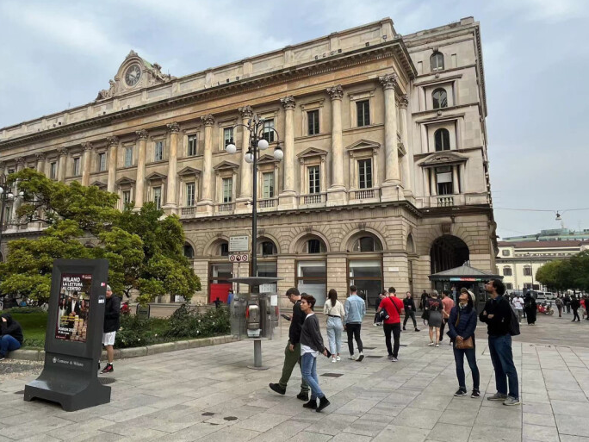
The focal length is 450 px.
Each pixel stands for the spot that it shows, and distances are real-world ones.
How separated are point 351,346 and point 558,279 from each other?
254 ft

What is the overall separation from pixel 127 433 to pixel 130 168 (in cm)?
3612

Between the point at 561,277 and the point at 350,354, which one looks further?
the point at 561,277

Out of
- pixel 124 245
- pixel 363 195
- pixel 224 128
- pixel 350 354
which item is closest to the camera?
pixel 350 354

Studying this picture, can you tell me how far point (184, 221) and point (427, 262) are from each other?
1791 centimetres

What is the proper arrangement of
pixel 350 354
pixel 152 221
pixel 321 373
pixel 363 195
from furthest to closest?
1. pixel 363 195
2. pixel 152 221
3. pixel 350 354
4. pixel 321 373

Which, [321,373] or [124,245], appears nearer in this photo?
[321,373]

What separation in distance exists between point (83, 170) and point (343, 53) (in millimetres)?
26326

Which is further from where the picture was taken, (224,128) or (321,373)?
(224,128)

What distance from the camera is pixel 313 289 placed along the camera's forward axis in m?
30.0

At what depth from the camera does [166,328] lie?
14456 mm

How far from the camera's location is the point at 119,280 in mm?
15257

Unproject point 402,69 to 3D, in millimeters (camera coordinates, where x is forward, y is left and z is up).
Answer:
(32102, -7551, 10719)

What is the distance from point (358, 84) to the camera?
30.7 metres

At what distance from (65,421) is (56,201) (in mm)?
13567

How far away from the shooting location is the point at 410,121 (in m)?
33.7

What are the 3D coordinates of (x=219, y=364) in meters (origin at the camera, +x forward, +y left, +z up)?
(10.51, 1.79, -3.39)

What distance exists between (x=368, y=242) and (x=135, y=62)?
28.9m

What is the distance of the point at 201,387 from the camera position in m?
8.12

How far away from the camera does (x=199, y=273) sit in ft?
108

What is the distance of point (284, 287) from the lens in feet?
99.1

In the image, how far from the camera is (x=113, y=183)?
38.7 metres

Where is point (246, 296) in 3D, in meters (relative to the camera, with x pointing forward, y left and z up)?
(10.88, 1.18, -1.84)
